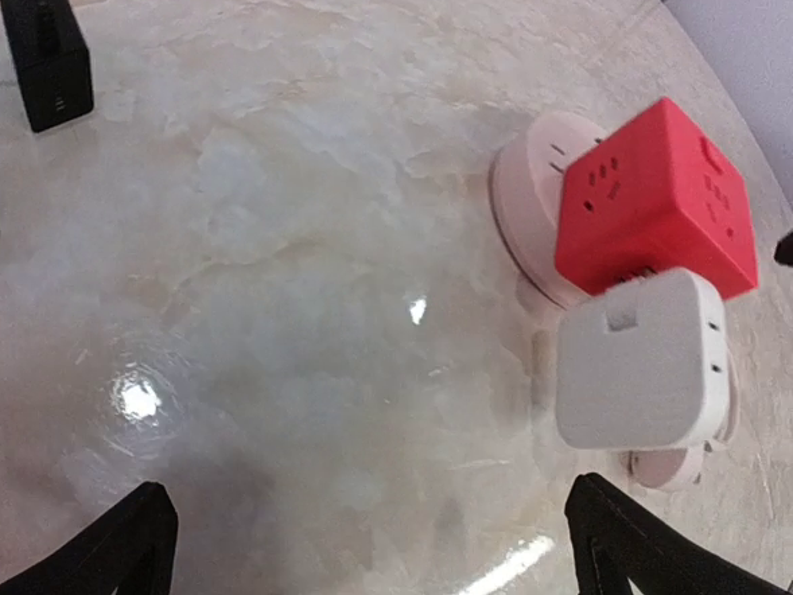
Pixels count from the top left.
<question>Sweeping sideways from the photo's centre, which direction gets you to the edge without ever passing the white plug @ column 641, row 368, right or left?</question>
<answer>left</answer>
<question>The white plug would linger in the frame longest under a pan in which direction, left or right?</question>
<answer>right</answer>
